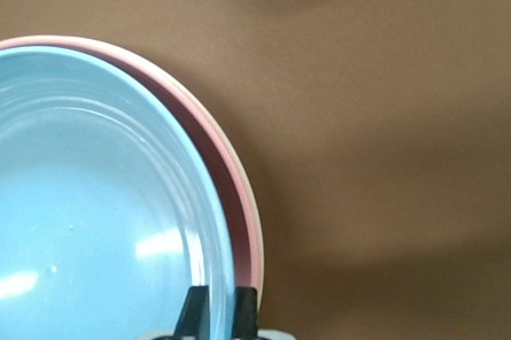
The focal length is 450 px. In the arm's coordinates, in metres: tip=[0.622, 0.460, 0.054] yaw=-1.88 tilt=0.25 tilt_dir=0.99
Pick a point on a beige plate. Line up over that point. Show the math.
Beige plate: pixel (256, 253)
Going straight down, the gripper lands at: (222, 315)
Gap right in the picture ~ 0.013 m
Gap up in the picture ~ 0.023 m
Picture right, in the arm's axes = (cos(yaw), sin(yaw)) = (cos(-1.88), sin(-1.88)) = (-0.304, -0.953)
Picture up, in the arm's axes = (-sin(yaw), cos(yaw)) = (0.953, -0.304)
Move = gap right * picture right + gap up * picture up = 0.013 * (-0.304, -0.953) + 0.023 * (0.953, -0.304) = (0.018, -0.019) m
Target = tip + move = (0.622, 0.460) + (0.018, -0.019) = (0.640, 0.441) m
Length of the move = sqrt(0.018**2 + (-0.019)**2) = 0.026 m
Lined up before moving (within 0.02 m)? 0.026 >= 0.02, so no
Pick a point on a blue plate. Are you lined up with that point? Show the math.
Blue plate: pixel (43, 233)
Going straight down, the gripper lands at: (222, 315)
Gap right in the picture ~ -0.070 m
Gap up in the picture ~ 0.029 m
Picture right, in the arm's axes = (cos(yaw), sin(yaw)) = (cos(-1.88), sin(-1.88)) = (-0.304, -0.953)
Picture up, in the arm's axes = (-sin(yaw), cos(yaw)) = (0.953, -0.304)
Move = gap right * picture right + gap up * picture up = -0.070 * (-0.304, -0.953) + 0.029 * (0.953, -0.304) = (0.049, 0.058) m
Target = tip + move = (0.622, 0.460) + (0.049, 0.058) = (0.671, 0.518) m
Length of the move = sqrt(0.049**2 + 0.058**2) = 0.076 m
Lined up (within 0.02 m)? 0.076 >= 0.02, so no
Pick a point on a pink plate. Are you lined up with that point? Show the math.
Pink plate: pixel (232, 187)
Going straight down, the gripper lands at: (222, 315)
Gap right in the picture ~ 0.005 m
Gap up in the picture ~ 0.047 m
Picture right, in the arm's axes = (cos(yaw), sin(yaw)) = (cos(-1.88), sin(-1.88)) = (-0.304, -0.953)
Picture up, in the arm's axes = (-sin(yaw), cos(yaw)) = (0.953, -0.304)
Move = gap right * picture right + gap up * picture up = 0.005 * (-0.304, -0.953) + 0.047 * (0.953, -0.304) = (0.043, -0.019) m
Target = tip + move = (0.622, 0.460) + (0.043, -0.019) = (0.665, 0.441) m
Length of the move = sqrt(0.043**2 + (-0.019)**2) = 0.047 m
Lined up (within 0.02 m)? 0.047 >= 0.02, so no
